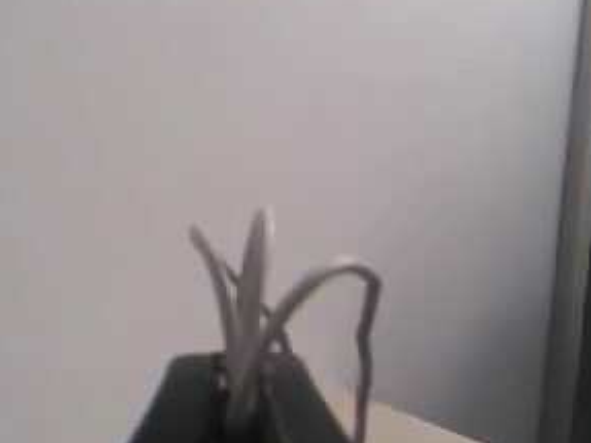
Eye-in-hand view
- Which of pixel [83, 93] or pixel [188, 219] is the shorter distance from the camera?
- The closer one is pixel [83, 93].
- Judging from the image, how far is pixel [480, 297] from pixel [297, 163]? A rough figure will do.
- Estimated: 47 cm.
- Checking: how far is pixel [412, 435] from pixel [83, 93]? A rough figure will do.
- I'd say 50 cm.
- Say the depth of pixel [221, 248]. A rough figure will do.
- Looks like 88 cm.
- Which is closer: pixel [93, 75], pixel [297, 163]?
- Pixel [93, 75], by the look of it.
- please estimate depth for pixel [412, 435]
A rough figure will do.
- Looks like 102 cm.
- Along the viewing direction, how far away is pixel [480, 297]? A rough figure will do.
- Looks like 133 cm.
